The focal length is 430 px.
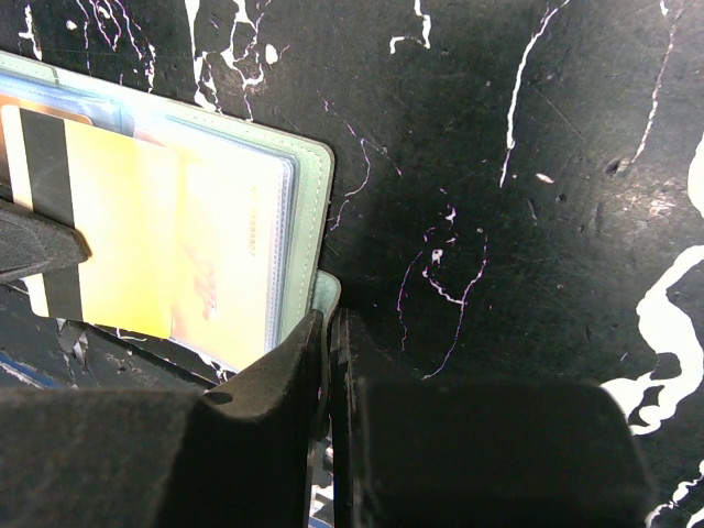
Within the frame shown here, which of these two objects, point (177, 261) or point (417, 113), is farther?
point (177, 261)

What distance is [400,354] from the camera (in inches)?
5.96

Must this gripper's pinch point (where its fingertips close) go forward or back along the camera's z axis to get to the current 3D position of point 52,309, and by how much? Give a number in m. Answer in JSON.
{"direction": "forward", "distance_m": 0.022}

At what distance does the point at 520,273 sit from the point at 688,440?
0.237ft

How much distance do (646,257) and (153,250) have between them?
0.502 feet

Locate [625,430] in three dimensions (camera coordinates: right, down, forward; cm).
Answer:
(2.0, 1.2, 3.2)

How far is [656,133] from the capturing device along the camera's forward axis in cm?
9.5

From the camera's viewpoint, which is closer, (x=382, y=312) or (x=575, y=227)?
(x=575, y=227)

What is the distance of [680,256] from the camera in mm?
105

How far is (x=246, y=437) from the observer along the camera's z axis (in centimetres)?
4.6

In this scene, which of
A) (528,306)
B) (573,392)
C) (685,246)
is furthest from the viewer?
(528,306)

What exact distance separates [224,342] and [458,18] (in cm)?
13.2

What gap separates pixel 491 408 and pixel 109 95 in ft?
0.512

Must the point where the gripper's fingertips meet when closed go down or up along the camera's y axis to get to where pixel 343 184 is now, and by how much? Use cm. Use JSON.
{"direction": "up", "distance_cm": 4.2}

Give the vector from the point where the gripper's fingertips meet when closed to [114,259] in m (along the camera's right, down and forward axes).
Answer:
(-0.079, -0.020, 0.008)

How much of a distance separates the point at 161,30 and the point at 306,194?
64 millimetres

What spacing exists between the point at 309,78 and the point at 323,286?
6.5cm

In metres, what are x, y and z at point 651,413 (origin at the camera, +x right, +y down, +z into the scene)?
(0.089, 0.043, 0.127)

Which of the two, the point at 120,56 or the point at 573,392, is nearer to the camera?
the point at 573,392

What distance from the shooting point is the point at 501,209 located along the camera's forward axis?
0.115 meters

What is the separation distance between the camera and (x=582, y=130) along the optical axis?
0.327ft

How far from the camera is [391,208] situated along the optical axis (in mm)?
126

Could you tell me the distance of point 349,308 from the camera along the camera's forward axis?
150 mm

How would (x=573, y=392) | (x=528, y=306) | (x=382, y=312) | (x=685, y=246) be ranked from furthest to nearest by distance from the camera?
(x=382, y=312) → (x=528, y=306) → (x=685, y=246) → (x=573, y=392)

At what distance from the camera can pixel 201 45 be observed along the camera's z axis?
12.3 centimetres

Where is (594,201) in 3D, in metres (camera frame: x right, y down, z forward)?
(0.060, -0.016, 0.106)

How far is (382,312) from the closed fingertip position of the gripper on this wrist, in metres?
0.018
